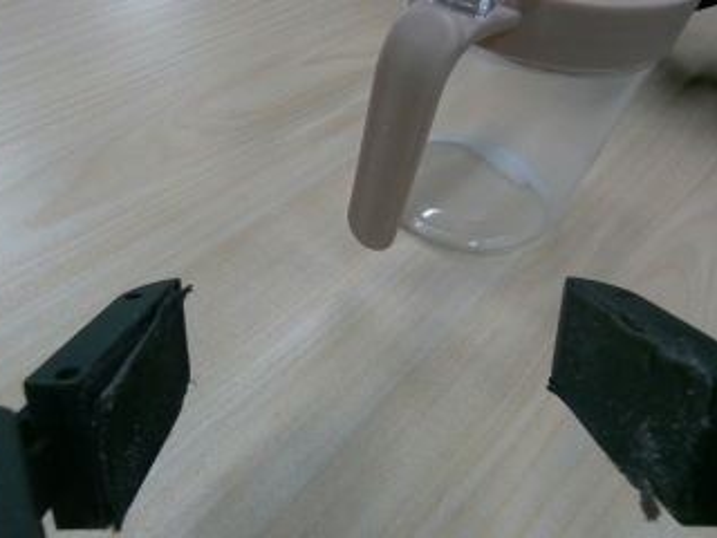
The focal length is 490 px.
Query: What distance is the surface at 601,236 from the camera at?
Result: 0.202 meters
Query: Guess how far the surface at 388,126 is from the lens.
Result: 0.124 meters
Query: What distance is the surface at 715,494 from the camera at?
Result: 0.067 meters
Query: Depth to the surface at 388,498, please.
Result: 0.127 meters
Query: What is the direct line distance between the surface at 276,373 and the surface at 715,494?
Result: 0.107 meters
